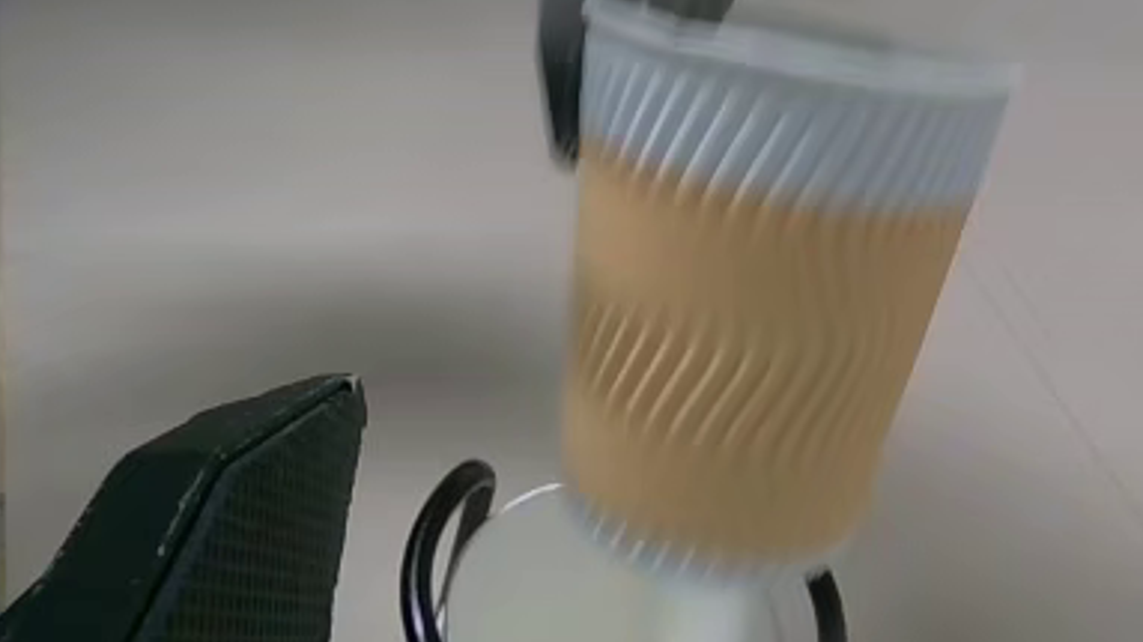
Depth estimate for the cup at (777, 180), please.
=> It's roughly 16.0 centimeters from the lens.
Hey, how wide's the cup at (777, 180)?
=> Best guess: 5.5 centimeters.
